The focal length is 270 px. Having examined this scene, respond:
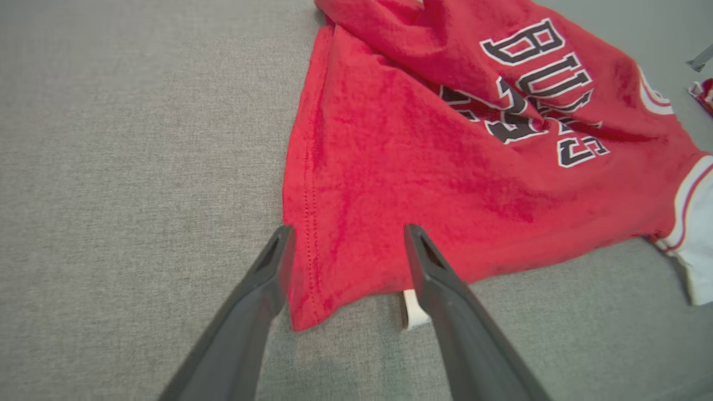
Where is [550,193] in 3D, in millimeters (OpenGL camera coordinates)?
(132, 14, -183)

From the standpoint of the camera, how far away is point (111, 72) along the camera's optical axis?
195mm

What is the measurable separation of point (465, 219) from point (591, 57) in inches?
6.81

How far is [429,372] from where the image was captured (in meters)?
0.143

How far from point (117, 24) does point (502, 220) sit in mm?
353

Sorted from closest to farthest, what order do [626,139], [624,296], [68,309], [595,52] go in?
[68,309]
[624,296]
[595,52]
[626,139]

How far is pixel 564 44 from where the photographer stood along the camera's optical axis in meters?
0.204

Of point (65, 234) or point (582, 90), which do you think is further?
point (582, 90)

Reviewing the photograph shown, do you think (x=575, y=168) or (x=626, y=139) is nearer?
(x=575, y=168)

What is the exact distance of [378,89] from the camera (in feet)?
0.612

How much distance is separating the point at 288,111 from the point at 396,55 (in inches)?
3.42

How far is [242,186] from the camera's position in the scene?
6.54 inches

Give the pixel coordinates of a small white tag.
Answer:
(412, 311)

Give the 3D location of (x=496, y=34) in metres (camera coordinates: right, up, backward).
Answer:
(0.104, 0.133, -0.198)

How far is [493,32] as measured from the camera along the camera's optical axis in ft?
0.646

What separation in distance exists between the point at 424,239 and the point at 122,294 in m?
0.149

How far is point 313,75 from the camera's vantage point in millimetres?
214

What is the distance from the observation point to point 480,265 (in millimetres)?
161
